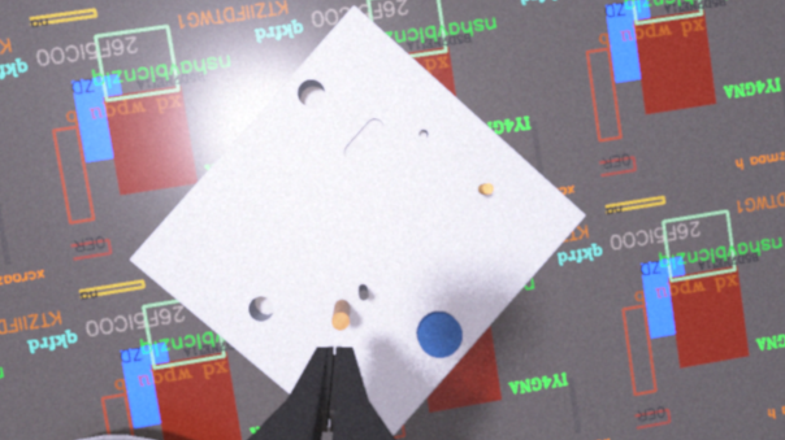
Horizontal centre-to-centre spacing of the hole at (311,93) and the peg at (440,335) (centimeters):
15
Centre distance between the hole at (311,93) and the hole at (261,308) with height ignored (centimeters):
12
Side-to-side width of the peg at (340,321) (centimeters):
1
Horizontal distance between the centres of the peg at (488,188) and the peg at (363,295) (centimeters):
9
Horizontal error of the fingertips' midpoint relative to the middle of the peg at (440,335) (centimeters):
6
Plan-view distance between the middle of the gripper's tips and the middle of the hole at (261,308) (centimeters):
4
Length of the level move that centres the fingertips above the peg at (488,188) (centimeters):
10
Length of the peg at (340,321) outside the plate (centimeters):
3
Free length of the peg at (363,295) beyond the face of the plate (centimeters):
2
